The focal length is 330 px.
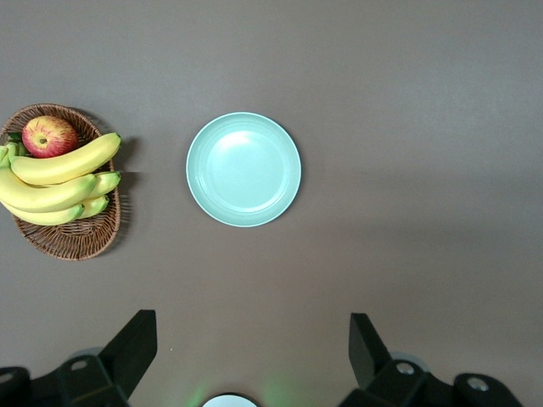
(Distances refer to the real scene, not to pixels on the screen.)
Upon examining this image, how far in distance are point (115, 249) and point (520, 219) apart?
0.757 meters

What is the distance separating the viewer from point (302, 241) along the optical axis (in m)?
0.614

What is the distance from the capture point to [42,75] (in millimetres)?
565

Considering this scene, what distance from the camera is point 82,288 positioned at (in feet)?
2.152

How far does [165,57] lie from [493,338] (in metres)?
0.811

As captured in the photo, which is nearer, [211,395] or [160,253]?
[160,253]

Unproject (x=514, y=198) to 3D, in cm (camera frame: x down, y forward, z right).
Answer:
(-1.5, 58.3, 43.0)

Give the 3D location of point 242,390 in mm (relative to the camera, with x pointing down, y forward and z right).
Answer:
(390, 694, -68)

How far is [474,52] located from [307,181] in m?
0.344

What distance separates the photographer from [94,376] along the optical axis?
3.86 inches

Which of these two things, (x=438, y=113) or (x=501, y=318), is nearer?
(x=438, y=113)

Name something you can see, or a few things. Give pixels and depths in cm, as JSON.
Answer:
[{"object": "wicker basket", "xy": [73, 242], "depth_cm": 61.8}, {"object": "mint-green plate", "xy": [243, 170], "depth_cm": 58.5}]

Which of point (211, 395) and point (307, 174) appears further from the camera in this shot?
point (211, 395)

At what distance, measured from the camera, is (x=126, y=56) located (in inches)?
21.77

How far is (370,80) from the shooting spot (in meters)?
0.548

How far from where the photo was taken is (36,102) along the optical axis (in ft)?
1.888

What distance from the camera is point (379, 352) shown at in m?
0.116

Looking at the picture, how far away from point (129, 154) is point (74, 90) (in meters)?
0.142
